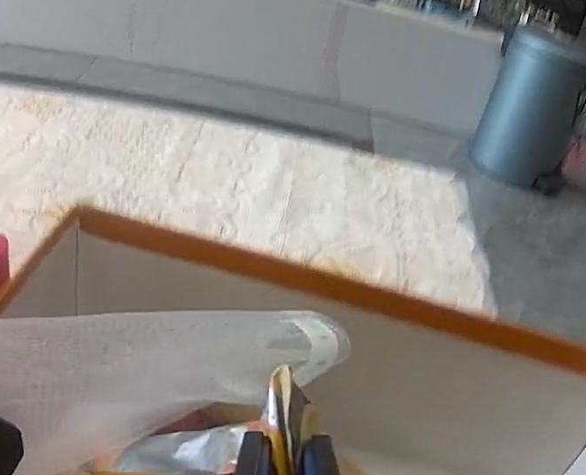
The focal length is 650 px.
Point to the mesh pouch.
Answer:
(89, 361)

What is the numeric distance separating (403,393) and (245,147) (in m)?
0.362

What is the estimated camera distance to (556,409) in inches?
12.23

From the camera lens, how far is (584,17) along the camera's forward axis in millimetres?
1853

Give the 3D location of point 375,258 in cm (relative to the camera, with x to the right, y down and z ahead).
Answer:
(6.4, 1.6, 51.0)

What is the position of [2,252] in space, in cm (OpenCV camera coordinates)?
(-12.1, 0.5, 25.5)

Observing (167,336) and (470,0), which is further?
(470,0)

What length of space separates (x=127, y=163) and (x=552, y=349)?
0.392m

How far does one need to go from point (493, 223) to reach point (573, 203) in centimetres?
35.8

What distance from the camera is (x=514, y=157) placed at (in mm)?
1654

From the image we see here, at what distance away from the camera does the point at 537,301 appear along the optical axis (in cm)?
128.7

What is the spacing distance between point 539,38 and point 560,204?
17.73 inches

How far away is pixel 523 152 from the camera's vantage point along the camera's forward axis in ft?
5.375

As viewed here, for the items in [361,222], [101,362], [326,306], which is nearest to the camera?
[101,362]

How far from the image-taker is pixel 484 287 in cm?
51.9

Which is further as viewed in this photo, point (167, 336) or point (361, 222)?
point (361, 222)

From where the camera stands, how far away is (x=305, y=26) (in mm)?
1700

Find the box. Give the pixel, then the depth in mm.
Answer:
(388, 308), 293 mm

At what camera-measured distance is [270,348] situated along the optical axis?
18.4 cm
